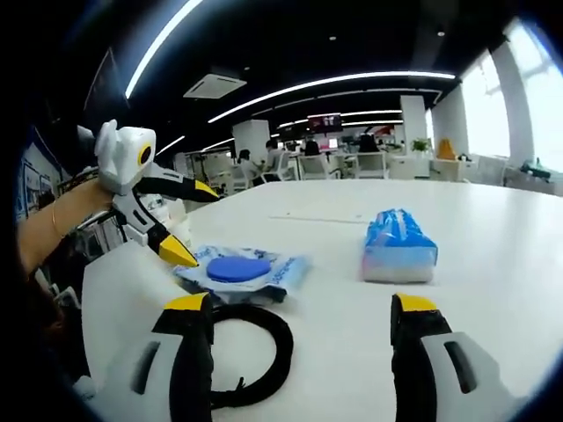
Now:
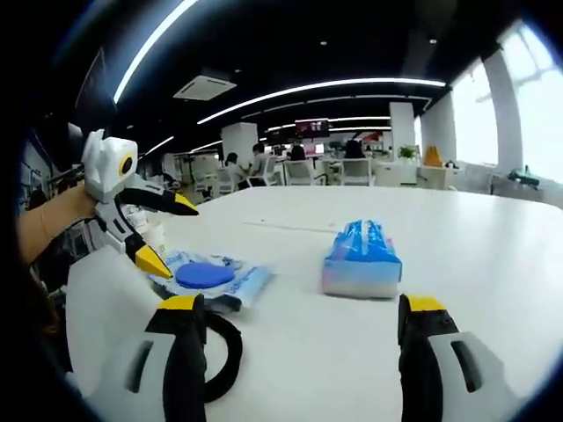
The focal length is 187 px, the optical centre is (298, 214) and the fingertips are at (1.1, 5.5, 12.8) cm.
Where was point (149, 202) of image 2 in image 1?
[169, 191]
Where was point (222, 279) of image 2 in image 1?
[258, 271]
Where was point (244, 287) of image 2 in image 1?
[287, 277]
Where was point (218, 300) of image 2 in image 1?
[259, 292]
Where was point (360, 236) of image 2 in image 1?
[397, 223]
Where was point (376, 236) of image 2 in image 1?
[412, 223]
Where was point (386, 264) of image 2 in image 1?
[423, 248]
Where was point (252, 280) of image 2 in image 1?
[292, 271]
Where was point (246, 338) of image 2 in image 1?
[294, 329]
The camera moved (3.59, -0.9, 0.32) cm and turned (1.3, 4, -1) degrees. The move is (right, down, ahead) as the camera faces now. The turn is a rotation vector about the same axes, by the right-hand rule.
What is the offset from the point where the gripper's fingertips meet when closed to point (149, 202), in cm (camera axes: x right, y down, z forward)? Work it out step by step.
In image 1: (169, 191)
Lens distortion: too large to triangulate
Depth ~ 21.4 cm
Right of the camera ~ -22.4 cm
Down from the camera ~ -1.8 cm
From the fingertips = (right, down, depth) - fingertips = (-22.4, -1.8, 21.4) - (1.1, 5.5, 12.8) = (-23.5, -7.3, 8.6) cm
Between the fingers? no
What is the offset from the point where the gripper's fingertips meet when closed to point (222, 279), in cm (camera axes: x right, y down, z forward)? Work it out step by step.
In image 1: (258, 271)
Lens distortion: too large to triangulate
Depth ~ 23.9 cm
Right of the camera ~ -10.9 cm
Down from the camera ~ 9.3 cm
From the fingertips = (right, down, depth) - fingertips = (-10.9, 9.3, 23.9) - (1.1, 5.5, 12.8) = (-12.0, 3.8, 11.1) cm
Between the fingers? no
